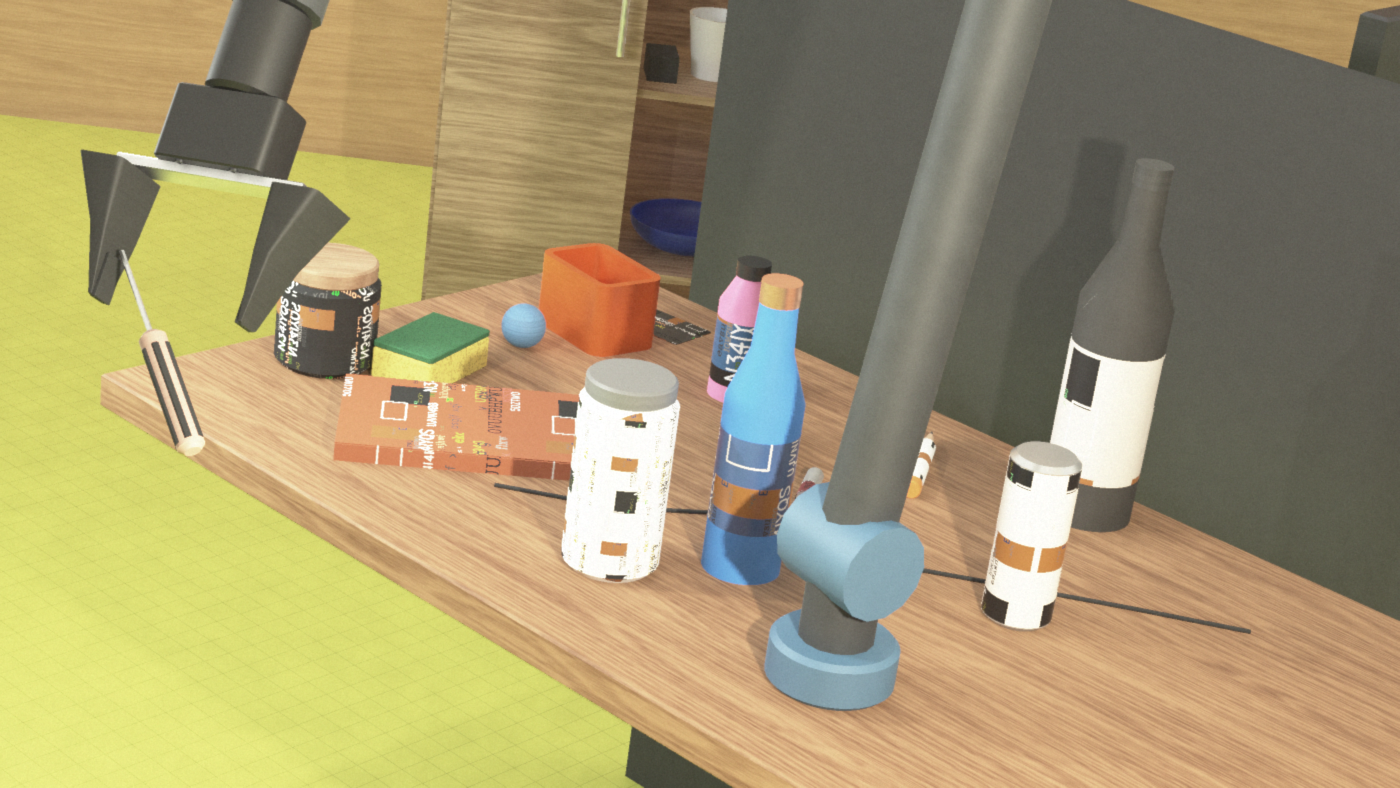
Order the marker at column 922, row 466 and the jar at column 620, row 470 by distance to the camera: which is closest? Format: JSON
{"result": "jar"}
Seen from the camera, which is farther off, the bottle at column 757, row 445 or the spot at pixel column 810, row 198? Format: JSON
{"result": "spot at pixel column 810, row 198"}
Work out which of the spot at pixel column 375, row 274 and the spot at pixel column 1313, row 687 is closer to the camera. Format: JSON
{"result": "spot at pixel column 1313, row 687"}
